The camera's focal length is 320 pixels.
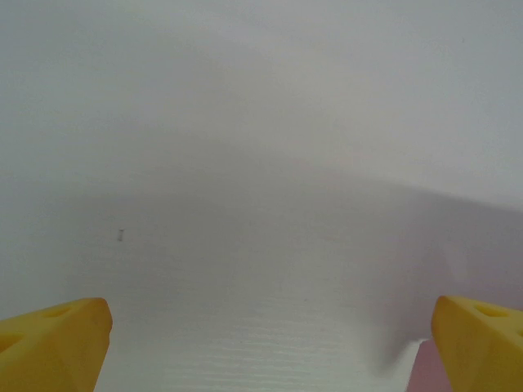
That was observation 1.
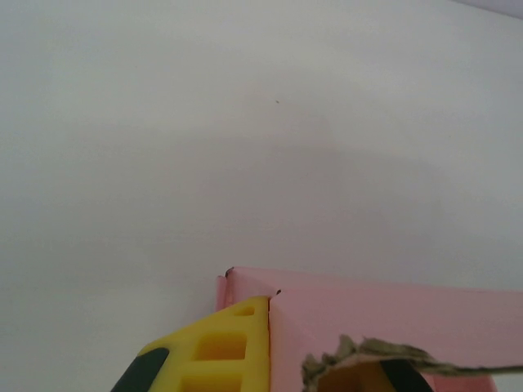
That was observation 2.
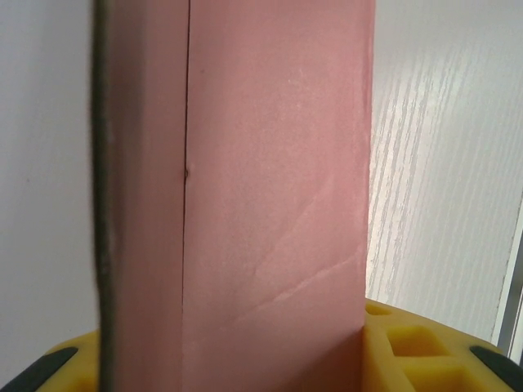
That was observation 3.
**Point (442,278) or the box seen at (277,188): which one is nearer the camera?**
box seen at (277,188)

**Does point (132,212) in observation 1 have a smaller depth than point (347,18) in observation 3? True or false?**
false

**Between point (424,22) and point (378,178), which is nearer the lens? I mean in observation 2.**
point (378,178)

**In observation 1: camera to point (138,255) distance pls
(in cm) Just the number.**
15.0

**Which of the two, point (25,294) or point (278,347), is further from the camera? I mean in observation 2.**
point (25,294)

